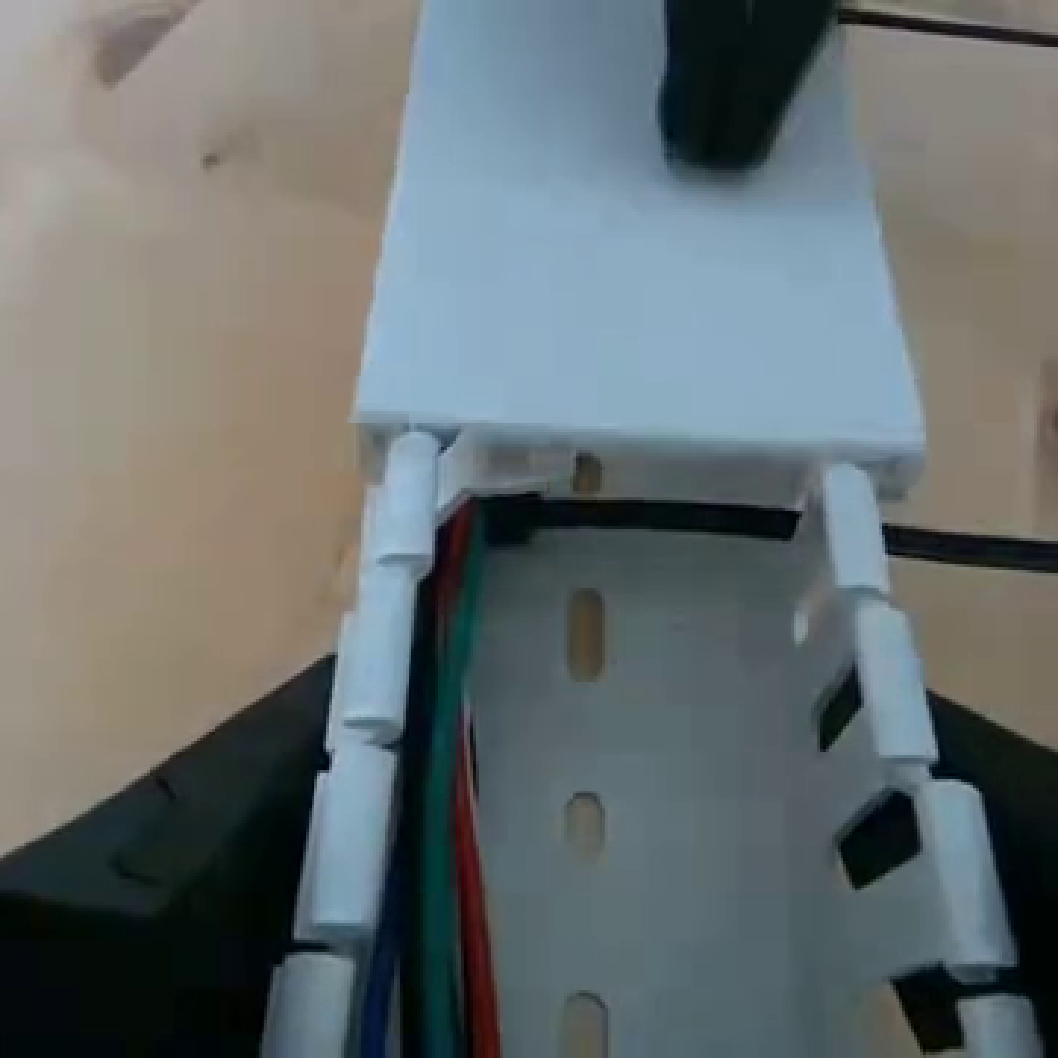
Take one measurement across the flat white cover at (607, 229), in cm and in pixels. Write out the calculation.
Real span ≈ 5.3 cm
Edge pixels: (390, 212), (885, 252)
Apparent span = √((885 - 390)² + (252 - 212)²) = 497 px
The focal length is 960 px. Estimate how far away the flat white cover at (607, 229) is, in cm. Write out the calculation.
Distance from the camera = focal length × real span / apparent span = 960 × 5.3 / 497 = 10.2 cm
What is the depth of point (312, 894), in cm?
6.9
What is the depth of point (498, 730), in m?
0.111
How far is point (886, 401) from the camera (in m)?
0.092
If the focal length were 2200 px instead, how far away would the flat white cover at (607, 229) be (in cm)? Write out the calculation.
Distance from the camera = focal length × real span / apparent span = 2200 × 5.3 / 497 = 23.5 cm
